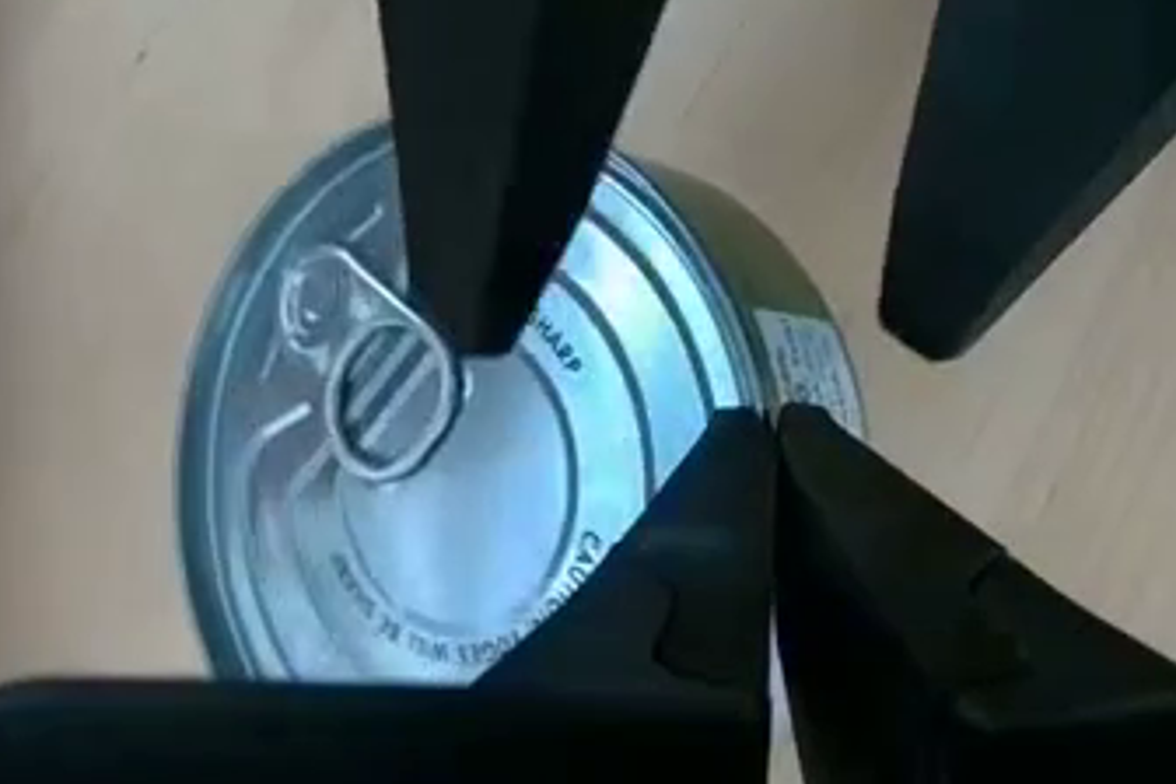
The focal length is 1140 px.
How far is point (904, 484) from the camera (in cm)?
8.6
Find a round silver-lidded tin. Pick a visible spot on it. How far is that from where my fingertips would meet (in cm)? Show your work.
Where the fingertips would meet: pixel (738, 465), depth ~ 11.0 cm
Round silver-lidded tin: pixel (418, 484), depth ~ 11.7 cm
Ahead = object depth - fingertip depth = 11.7 - 11.0 = 0.7 cm
Right of the fingertips ~ -3.2 cm
Down from the fingertips ~ 0.3 cm
Distance = sqrt(ahead**2 + right**2 + down**2) = sqrt(0.7**2 + (-3.2)**2 + 0.3**2) = 3.3 cm
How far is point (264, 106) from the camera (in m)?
0.197
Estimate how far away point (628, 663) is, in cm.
6.0
